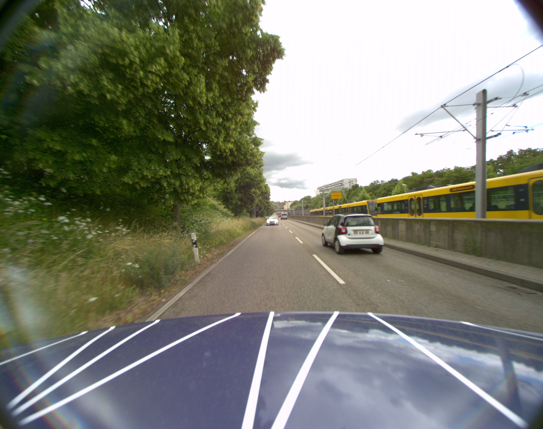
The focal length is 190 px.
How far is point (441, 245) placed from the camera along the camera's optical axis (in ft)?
21.9

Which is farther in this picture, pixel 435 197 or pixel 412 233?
pixel 435 197

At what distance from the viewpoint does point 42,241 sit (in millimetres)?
3863

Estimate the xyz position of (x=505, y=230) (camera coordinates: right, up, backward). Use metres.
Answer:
(5.85, -0.36, -4.80)

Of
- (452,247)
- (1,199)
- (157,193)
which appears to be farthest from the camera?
(157,193)

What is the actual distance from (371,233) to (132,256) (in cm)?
639

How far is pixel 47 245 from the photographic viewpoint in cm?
386

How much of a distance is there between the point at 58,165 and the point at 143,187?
1.80 metres

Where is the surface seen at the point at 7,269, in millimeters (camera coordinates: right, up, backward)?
(-4137, -816, -2973)

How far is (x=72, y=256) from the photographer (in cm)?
437

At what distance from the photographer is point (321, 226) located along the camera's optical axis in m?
21.6

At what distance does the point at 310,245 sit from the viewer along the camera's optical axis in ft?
33.1

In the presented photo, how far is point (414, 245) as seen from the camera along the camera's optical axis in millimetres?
7976

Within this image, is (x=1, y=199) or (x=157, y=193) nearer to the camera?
(x=1, y=199)

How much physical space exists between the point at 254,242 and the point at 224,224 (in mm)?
3771

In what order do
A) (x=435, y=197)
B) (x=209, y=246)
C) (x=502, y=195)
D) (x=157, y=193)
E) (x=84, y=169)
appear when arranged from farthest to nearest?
(x=435, y=197) > (x=502, y=195) > (x=209, y=246) > (x=157, y=193) > (x=84, y=169)

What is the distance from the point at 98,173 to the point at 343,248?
762 cm

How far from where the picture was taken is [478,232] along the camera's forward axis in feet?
17.9

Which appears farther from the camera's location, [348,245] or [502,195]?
[502,195]

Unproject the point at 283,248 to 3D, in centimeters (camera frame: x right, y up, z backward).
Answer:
(52, -158, -941)

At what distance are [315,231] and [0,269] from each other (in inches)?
674

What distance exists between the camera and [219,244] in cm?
911

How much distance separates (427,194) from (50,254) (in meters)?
18.9
